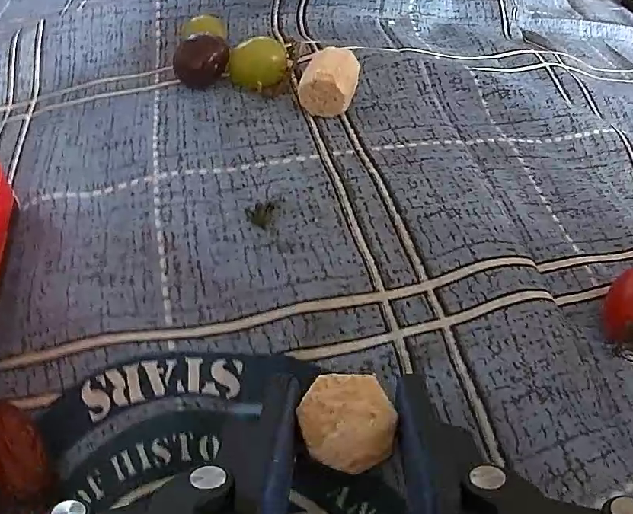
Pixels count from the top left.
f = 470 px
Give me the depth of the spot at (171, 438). 118 mm
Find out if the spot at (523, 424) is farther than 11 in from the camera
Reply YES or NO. NO
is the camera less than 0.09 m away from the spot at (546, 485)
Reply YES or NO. NO
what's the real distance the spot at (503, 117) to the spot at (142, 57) 196 mm
